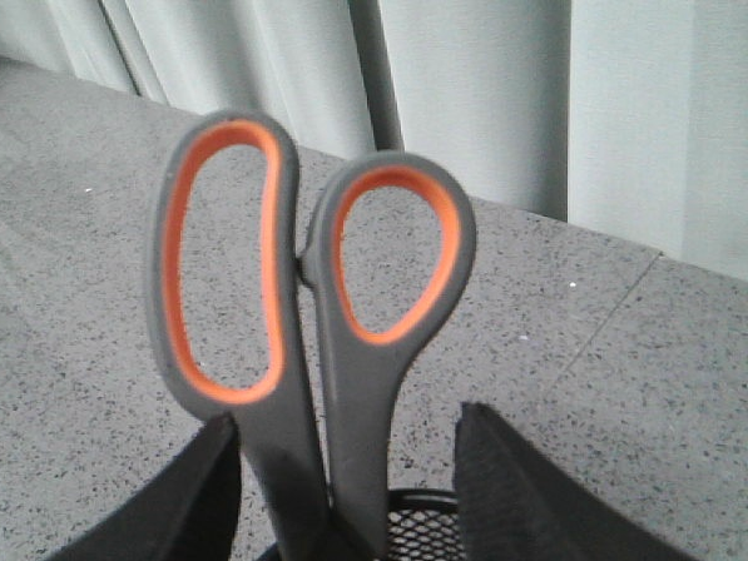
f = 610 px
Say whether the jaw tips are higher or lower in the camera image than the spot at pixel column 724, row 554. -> higher
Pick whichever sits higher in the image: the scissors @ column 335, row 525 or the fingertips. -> the fingertips
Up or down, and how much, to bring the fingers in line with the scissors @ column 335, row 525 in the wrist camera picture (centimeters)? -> down: 2.3 centimetres
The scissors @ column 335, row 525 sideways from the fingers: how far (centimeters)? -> left: 0.4 centimetres
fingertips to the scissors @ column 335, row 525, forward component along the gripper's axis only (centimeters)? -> 0.7 centimetres
